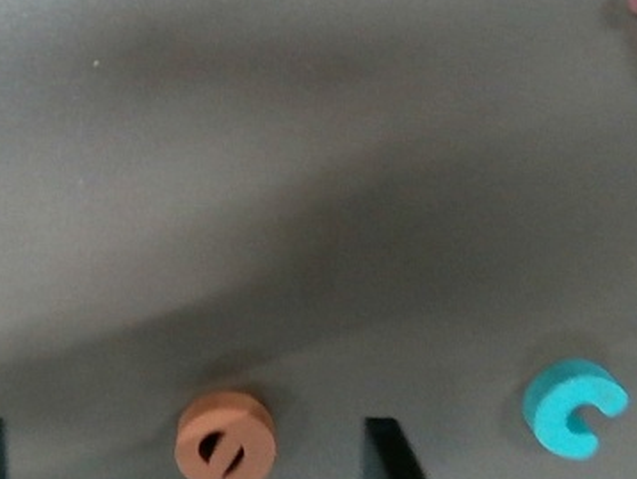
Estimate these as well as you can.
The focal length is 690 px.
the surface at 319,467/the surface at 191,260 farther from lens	The surface at 319,467.
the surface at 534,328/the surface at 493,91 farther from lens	The surface at 534,328.
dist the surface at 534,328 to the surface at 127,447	11 centimetres.
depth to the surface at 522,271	18 centimetres.
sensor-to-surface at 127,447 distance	18 centimetres.
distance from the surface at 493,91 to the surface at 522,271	5 centimetres.
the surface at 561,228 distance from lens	18 centimetres.
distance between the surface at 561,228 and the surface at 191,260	9 centimetres.
